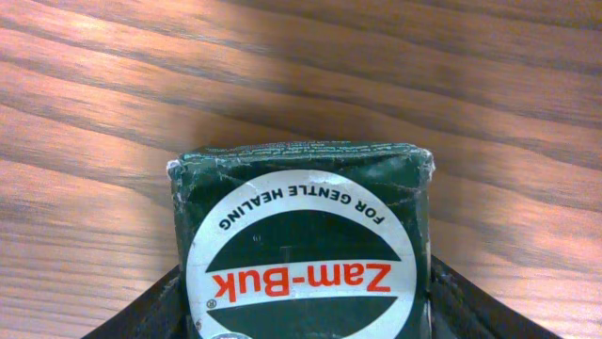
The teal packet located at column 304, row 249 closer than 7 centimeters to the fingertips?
yep
